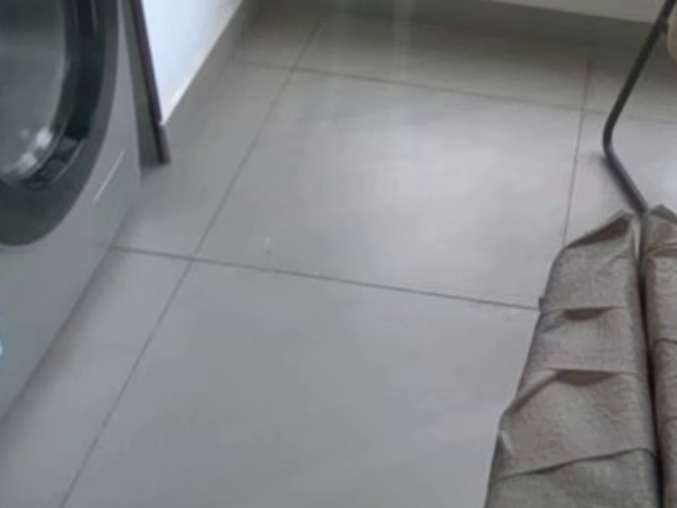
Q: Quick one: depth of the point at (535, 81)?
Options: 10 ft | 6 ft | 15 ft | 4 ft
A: 6 ft
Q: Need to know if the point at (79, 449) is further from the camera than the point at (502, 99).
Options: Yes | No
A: No
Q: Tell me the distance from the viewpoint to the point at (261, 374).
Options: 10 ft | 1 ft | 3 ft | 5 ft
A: 5 ft
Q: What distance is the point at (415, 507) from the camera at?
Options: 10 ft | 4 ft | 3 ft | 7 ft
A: 4 ft
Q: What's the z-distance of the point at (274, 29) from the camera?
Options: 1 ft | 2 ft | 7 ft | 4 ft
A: 7 ft
